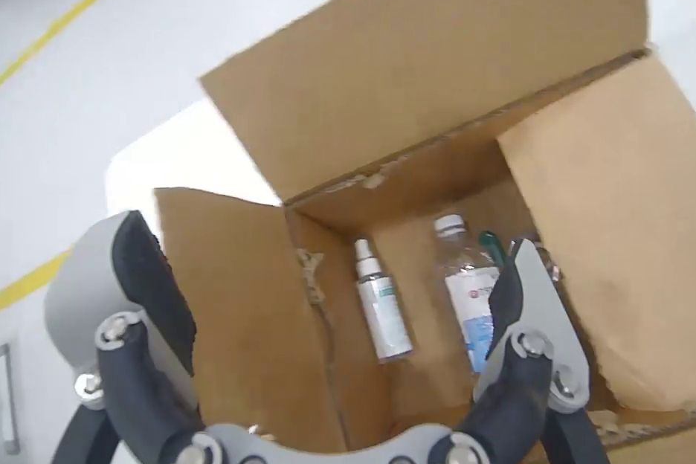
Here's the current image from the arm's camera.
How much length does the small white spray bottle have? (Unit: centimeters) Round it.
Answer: Maybe 14 centimetres.
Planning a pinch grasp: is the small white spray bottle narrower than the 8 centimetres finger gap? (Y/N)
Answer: Y
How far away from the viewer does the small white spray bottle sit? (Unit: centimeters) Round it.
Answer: The depth is 40 centimetres.
